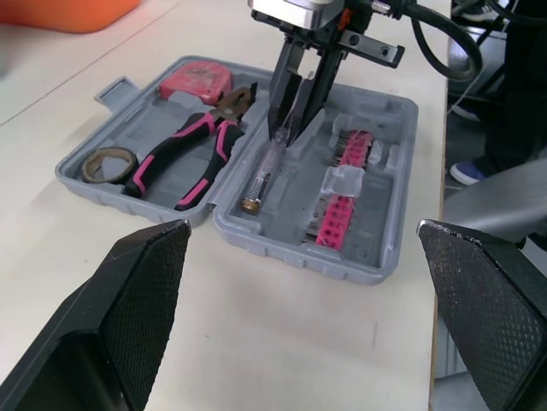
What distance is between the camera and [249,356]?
17.6 centimetres

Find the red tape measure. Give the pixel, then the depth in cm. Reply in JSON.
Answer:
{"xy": [197, 79], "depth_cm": 32.2}

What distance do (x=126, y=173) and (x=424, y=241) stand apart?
0.707 feet

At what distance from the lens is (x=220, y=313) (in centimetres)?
19.1

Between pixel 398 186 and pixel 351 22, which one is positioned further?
pixel 398 186

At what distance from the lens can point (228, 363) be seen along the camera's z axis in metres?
0.174

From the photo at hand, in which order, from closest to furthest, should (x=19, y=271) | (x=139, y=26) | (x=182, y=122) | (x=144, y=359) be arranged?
(x=144, y=359) → (x=19, y=271) → (x=182, y=122) → (x=139, y=26)

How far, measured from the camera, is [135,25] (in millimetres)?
444

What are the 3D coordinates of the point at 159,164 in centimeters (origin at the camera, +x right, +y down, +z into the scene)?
(-8.6, -2.9, 25.1)

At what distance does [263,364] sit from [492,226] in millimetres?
357

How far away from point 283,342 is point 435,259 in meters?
0.113

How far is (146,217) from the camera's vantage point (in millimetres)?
231

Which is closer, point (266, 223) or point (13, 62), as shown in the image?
point (266, 223)

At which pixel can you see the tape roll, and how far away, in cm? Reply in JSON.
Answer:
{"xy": [108, 163], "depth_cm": 25.7}

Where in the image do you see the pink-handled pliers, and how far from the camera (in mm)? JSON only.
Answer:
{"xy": [224, 144], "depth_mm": 267}

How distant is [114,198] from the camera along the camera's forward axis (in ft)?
0.745

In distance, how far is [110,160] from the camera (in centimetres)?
26.0

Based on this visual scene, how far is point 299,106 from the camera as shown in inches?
9.36

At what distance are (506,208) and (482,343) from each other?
0.397 metres

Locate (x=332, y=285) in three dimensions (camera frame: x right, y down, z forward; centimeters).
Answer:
(3.5, 4.9, 20.4)
